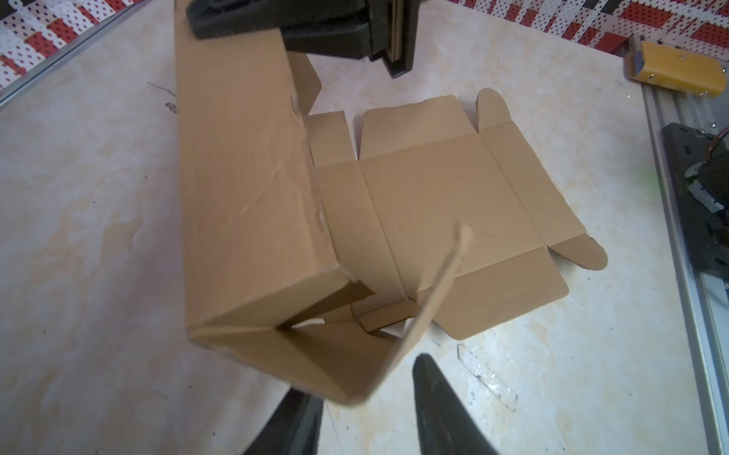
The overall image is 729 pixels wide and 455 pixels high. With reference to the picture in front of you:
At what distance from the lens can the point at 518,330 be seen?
8.72 inches

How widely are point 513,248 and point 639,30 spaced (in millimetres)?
501

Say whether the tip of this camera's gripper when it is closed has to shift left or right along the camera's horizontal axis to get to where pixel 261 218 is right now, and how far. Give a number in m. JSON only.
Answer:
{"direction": "left", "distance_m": 0.033}

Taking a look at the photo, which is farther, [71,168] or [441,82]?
[441,82]

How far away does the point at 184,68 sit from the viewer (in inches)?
4.22

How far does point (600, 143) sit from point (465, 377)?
1.068ft

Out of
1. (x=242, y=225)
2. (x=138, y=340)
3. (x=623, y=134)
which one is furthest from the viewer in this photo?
(x=623, y=134)

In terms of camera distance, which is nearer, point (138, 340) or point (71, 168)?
point (138, 340)

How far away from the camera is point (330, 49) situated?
0.12 metres

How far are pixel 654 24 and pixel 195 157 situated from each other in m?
0.69

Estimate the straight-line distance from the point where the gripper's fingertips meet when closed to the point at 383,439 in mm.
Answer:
127

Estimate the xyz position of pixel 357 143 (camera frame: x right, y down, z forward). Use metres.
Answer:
(-0.014, -0.084, 0.286)

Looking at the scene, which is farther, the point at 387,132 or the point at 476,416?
the point at 387,132

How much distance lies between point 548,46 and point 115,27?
61.4 cm

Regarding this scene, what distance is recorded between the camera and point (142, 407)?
17.6cm

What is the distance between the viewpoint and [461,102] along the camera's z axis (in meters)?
0.33

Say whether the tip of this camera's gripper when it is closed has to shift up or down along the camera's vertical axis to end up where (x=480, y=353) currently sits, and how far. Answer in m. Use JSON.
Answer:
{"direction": "down", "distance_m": 0.048}

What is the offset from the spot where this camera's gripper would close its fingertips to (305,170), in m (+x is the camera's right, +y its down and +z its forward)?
(-0.020, -0.067, -0.011)

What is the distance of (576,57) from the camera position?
40.1 cm

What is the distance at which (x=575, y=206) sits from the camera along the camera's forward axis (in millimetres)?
281

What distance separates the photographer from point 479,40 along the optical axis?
0.39 m

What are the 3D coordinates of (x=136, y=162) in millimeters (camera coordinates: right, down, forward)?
(-231, -57, 253)

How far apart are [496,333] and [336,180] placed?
0.19 m

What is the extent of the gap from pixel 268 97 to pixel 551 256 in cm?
27.8

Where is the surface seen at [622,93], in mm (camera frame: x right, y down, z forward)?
(369, -179, 373)

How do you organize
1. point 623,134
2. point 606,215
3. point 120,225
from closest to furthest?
point 120,225
point 606,215
point 623,134

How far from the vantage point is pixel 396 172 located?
0.858ft
